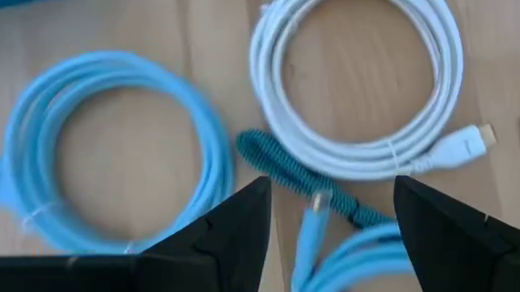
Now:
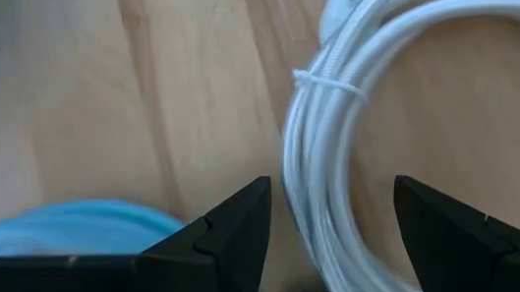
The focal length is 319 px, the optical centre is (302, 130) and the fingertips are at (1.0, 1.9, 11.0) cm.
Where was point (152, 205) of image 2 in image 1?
[175, 72]
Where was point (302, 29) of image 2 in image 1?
out of view
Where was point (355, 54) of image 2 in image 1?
out of view
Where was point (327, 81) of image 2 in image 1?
[277, 10]
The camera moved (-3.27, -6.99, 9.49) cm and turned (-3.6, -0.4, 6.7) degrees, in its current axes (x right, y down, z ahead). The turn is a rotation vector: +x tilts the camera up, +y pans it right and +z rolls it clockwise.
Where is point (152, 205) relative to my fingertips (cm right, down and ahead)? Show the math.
In image 1: (175, 72)
Lens distortion: small
Without the rotation = (175, 72) rotated by (3.6, 0.4, -6.7) degrees = (169, 67)
Disparity in y = 67 - 205 = -138 px
Pixels from centre = 67 - 130 = -63 px
Depth = (focal length * move down - pixels from centre * move ahead) / disparity = (319 * (-6.99) - (-63) * 9.49) / (-138) = (-2229.81 - (-597.87)) / (-138) = -1631.94 / (-138) = 11.8 cm
Right of the camera = (x - centre x) * depth / focal length = (152 - 302) * 11.8 / 319 = -5.5 cm
Down from the camera = (y - centre y) * depth / focal length = (205 - 130) * 11.8 / 319 = 2.8 cm
From the fingertips = (right, down, depth) - fingertips = (-5.5, 2.8, 11.8) - (1.0, 1.9, 11.0) = (-6.5, 0.9, 0.8) cm
Between the fingers? no
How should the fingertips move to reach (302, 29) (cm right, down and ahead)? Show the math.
In image 1: out of view, so can't triangulate
Estimated depth: about 11.9 cm
Right of the camera = (x - centre x) * depth / focal length = (302 - 302) * 11.9 / 319 = 0.0 cm
Down from the camera = (y - centre y) * depth / focal length = (29 - 130) * 11.9 / 319 = -3.8 cm
From the fingertips = (right, down, depth) - fingertips = (0.0, -3.8, 11.9) - (1.0, 1.9, 11.0) = (-1.0, -5.7, 0.9) cm
Between the fingers? no
